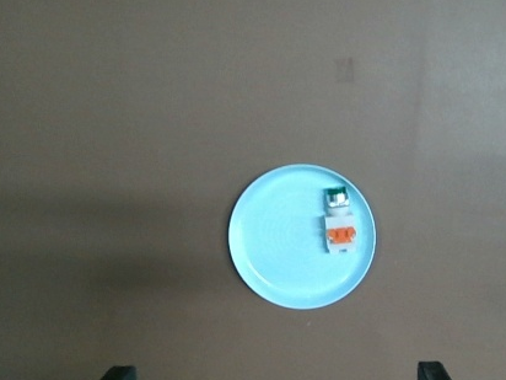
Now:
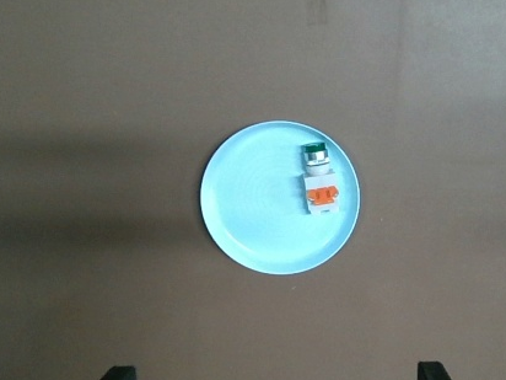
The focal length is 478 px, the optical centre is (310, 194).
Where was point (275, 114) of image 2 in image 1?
[302, 159]
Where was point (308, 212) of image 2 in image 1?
[327, 250]
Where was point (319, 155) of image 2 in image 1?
[340, 198]
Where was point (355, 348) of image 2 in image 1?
out of view
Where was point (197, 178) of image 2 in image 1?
[226, 215]
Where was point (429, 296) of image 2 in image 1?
[439, 341]
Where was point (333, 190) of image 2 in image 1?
[351, 230]
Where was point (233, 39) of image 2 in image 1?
[269, 91]
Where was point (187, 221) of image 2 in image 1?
[214, 255]
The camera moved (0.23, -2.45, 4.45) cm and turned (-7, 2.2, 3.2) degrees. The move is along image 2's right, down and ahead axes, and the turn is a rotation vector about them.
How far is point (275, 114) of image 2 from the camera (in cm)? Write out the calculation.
Same point in image 1: (302, 159)
Lens distortion: small
Corrected for the turn = (302, 159) rotated by (7, -2.2, -3.2) degrees = (280, 100)
Disparity in y = 100 - 114 = -14 px
Pixels from centre = 100 - 194 = -94 px
Depth = (focal length * move down - pixels from centre * move ahead) / disparity = (478 * (-2.45) - (-94) * 4.45) / (-14) = (-1171.1 - (-418.3)) / (-14) = -752.8 / (-14) = 53.8 cm
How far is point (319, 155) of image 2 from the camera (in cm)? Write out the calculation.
Same point in image 1: (340, 198)
Lens distortion: small
Corrected for the turn = (340, 198) rotated by (7, -2.2, -3.2) degrees = (320, 138)
Disparity in y = 138 - 155 = -17 px
Pixels from centre = 138 - 194 = -56 px
Depth = (focal length * move down - pixels from centre * move ahead) / disparity = (478 * (-2.45) - (-56) * 4.45) / (-17) = (-1171.1 - (-249.2)) / (-17) = -921.9 / (-17) = 54.2 cm
